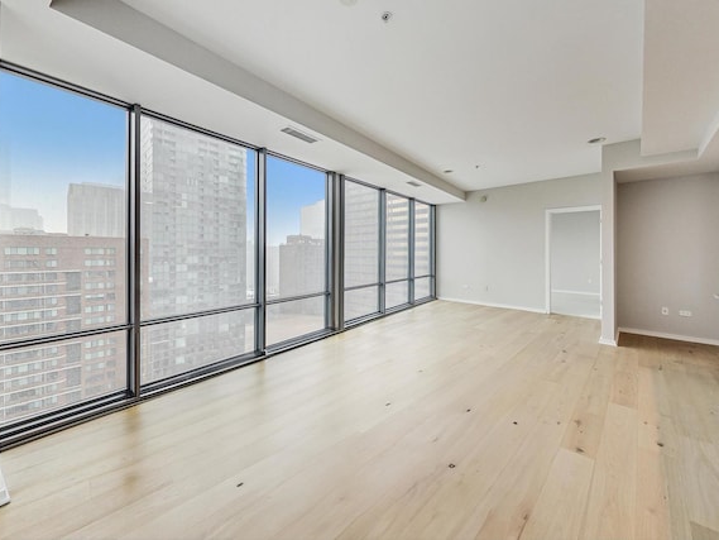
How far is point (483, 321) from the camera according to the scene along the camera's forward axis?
6068mm

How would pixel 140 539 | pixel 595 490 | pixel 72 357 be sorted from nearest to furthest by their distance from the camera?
pixel 140 539
pixel 595 490
pixel 72 357

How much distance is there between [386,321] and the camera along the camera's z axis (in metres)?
6.22

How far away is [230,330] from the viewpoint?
3.85 m

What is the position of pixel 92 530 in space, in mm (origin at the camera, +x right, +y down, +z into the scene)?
(-1271, 1244, 1557)

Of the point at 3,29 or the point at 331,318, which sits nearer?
the point at 3,29

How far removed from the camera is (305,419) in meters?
2.59

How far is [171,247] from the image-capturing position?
129 inches

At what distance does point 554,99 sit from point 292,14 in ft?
8.57

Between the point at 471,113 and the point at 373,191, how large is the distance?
3.18m

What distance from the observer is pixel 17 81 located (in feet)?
7.67

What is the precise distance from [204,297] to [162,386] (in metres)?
0.94

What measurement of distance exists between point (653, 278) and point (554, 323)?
1.62 m

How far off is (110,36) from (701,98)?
4.37 metres

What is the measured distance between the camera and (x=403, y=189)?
6652 millimetres

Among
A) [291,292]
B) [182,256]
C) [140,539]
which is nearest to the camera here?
[140,539]

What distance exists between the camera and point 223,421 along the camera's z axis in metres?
2.56

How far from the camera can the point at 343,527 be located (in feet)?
5.09

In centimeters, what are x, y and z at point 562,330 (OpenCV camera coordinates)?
(345, 103, 536)

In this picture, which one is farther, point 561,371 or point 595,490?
point 561,371

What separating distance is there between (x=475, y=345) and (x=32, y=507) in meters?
4.41

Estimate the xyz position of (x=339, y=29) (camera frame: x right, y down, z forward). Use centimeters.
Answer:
(-14, -168, 225)

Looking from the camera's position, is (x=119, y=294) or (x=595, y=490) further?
(x=119, y=294)
